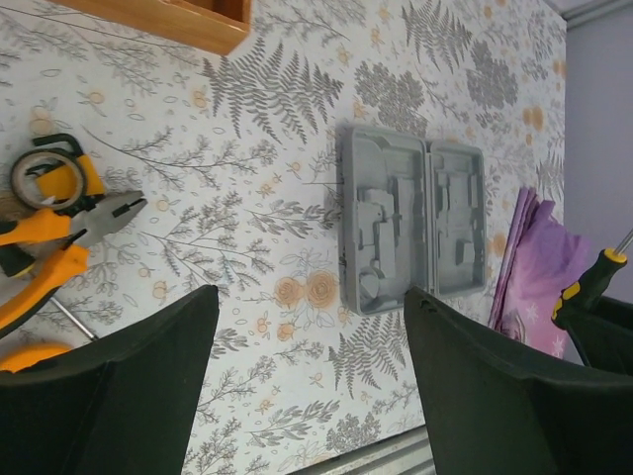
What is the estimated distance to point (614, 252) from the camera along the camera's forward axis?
0.935ft

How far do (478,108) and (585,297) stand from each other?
36.7 cm

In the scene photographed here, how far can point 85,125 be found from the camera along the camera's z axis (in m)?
0.273

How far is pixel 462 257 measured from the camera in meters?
0.526

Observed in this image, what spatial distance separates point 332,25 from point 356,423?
43.5 cm

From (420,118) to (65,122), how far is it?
0.392 metres

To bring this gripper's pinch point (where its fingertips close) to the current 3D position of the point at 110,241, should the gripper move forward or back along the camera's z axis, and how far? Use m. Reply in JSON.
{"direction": "forward", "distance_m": 0.133}

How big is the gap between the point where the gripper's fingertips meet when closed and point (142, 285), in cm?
19.8

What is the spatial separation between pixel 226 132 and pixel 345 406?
1.010 ft

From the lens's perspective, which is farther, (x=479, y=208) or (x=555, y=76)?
(x=555, y=76)

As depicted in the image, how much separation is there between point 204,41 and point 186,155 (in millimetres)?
94

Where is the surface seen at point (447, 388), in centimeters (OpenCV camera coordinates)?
(3.3, 3.7, 9.8)

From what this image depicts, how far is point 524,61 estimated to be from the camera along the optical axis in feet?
2.174

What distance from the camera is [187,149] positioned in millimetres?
317

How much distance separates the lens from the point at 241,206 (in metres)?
0.346

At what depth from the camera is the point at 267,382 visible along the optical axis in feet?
1.185

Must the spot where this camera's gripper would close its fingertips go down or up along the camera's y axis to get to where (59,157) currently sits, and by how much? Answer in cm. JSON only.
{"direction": "up", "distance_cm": 7.4}

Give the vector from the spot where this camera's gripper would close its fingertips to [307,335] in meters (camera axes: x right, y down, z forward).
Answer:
(-0.008, 0.075, 0.239)

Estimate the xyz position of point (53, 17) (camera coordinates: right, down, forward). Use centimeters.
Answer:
(-18.2, -15.5, 26.2)

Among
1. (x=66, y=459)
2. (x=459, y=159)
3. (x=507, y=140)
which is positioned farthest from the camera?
(x=507, y=140)

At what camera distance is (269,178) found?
36.3 centimetres

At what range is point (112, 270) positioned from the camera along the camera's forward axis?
28.4cm

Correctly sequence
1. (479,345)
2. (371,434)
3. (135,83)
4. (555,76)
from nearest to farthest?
(479,345), (135,83), (371,434), (555,76)

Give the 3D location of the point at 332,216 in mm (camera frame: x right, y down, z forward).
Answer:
(15, -28, 408)

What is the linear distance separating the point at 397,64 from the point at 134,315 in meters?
0.402

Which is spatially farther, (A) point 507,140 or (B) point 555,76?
(B) point 555,76

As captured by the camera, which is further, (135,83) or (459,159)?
(459,159)
